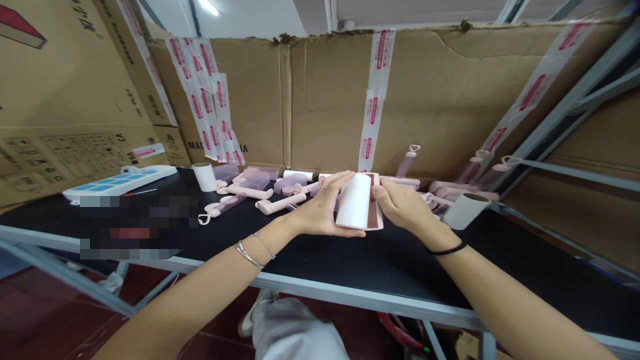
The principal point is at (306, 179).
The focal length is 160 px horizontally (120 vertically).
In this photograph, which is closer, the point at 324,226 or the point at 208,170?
the point at 324,226

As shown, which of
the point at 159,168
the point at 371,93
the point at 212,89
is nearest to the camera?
the point at 371,93

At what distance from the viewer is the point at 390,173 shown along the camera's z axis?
1.662 ft

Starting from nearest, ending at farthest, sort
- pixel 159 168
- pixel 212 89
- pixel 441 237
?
pixel 441 237 < pixel 212 89 < pixel 159 168

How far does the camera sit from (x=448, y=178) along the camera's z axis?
499 millimetres

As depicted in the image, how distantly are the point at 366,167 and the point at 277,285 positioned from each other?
44.7cm

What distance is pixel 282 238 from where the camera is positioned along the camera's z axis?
229 millimetres

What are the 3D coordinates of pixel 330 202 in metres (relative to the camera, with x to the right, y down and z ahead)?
(0.035, 0.044, 0.228)

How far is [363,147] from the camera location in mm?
481

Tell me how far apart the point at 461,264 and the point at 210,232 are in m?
0.372

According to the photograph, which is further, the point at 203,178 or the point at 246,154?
the point at 246,154

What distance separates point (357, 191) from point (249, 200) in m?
0.298

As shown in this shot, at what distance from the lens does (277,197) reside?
433 mm

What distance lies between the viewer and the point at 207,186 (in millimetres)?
433

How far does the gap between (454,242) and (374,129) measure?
0.381 metres

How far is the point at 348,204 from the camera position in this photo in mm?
231

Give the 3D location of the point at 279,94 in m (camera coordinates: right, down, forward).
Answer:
(-0.073, -0.305, 0.432)

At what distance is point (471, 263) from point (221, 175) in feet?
2.062

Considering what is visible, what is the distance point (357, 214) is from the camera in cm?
22.4

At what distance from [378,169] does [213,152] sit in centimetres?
57.4

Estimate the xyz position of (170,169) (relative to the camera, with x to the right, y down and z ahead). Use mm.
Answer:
(-464, -45, 540)

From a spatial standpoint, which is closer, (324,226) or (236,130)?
(324,226)

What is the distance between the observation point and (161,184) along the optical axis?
19.27 inches
